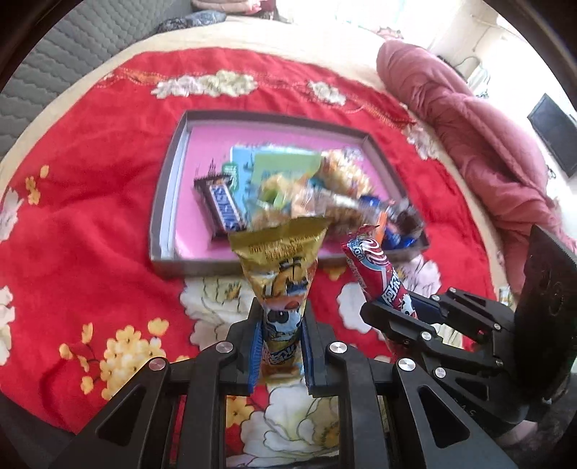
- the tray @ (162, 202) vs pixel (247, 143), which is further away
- Pixel (247, 143).
